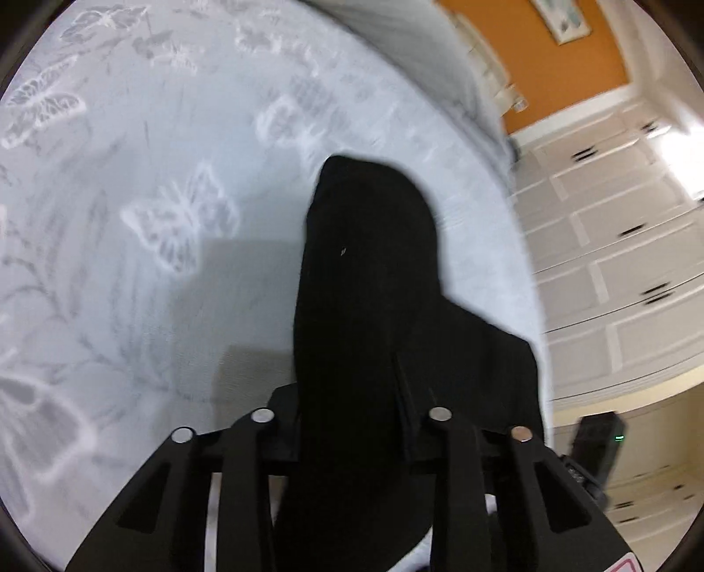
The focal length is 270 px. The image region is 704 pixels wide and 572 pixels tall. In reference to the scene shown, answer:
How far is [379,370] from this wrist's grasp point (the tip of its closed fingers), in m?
0.03

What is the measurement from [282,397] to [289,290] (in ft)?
0.31

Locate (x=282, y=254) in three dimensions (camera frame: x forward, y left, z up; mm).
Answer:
(180, 48, 28)

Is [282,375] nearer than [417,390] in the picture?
No

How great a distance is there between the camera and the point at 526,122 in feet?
5.20

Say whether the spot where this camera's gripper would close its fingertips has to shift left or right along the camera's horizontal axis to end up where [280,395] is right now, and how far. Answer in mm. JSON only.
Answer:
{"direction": "left", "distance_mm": 26}

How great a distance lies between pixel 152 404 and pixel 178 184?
0.13m

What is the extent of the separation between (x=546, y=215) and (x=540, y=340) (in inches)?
50.97

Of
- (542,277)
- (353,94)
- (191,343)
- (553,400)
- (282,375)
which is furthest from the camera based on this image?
(542,277)

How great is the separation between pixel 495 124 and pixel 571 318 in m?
1.12

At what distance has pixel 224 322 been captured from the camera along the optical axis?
0.457ft

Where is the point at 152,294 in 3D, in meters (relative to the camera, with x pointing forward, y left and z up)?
(0.114, 0.105, 0.001)

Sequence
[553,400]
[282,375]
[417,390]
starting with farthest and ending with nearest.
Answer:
[553,400] → [282,375] → [417,390]

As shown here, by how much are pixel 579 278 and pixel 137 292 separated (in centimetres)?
182.7

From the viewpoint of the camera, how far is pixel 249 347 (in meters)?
0.14

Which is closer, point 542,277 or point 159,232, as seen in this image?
point 159,232

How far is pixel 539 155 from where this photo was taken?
163.6 cm

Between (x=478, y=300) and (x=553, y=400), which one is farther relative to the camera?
(x=553, y=400)

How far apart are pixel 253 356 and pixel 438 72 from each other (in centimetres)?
94.6

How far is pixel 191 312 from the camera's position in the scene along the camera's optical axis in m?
0.13

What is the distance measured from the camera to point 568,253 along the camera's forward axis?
130.5 centimetres

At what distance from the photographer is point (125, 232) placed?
4.26 inches

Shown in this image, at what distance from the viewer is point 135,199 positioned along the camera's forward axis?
0.12 meters

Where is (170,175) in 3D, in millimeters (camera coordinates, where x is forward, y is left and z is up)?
(133, 117, 77)

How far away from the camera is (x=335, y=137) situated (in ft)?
0.87

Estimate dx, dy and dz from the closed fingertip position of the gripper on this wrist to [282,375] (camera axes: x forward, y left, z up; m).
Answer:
(0.023, 0.042, -0.012)

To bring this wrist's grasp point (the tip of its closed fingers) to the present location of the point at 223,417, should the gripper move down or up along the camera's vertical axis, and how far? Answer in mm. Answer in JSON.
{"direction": "down", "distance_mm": 30}
